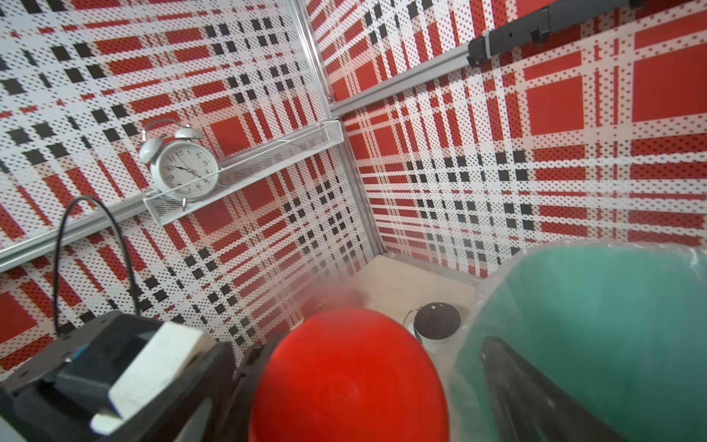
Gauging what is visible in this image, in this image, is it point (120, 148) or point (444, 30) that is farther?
point (120, 148)

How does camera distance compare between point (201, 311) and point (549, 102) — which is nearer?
point (549, 102)

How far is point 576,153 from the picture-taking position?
0.392 m

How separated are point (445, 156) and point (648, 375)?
426 mm

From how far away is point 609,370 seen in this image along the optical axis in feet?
0.827

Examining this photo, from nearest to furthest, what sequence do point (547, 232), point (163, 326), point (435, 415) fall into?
1. point (435, 415)
2. point (163, 326)
3. point (547, 232)

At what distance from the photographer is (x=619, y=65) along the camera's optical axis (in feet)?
1.027

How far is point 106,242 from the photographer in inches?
20.14

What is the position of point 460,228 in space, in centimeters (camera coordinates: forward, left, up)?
(63.0, -26.5, -1.6)

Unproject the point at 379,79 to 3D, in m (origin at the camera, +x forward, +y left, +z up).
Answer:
(0.586, -0.062, 0.307)

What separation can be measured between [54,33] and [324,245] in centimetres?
67.9

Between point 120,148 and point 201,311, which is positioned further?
point 201,311

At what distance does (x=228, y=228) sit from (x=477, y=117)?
0.604 metres

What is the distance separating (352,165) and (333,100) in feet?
0.609

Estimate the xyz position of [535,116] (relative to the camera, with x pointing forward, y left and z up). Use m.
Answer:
(0.406, -0.292, 0.157)

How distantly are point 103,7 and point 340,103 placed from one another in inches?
19.22

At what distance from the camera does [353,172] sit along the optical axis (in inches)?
31.90

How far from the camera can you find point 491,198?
53.2 centimetres

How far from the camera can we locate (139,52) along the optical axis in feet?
1.666

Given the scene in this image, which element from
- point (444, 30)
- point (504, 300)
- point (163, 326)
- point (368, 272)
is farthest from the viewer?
point (368, 272)

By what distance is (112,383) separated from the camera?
0.323 feet

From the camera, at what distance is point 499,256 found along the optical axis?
1.928ft

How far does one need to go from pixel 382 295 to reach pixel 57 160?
0.714 m
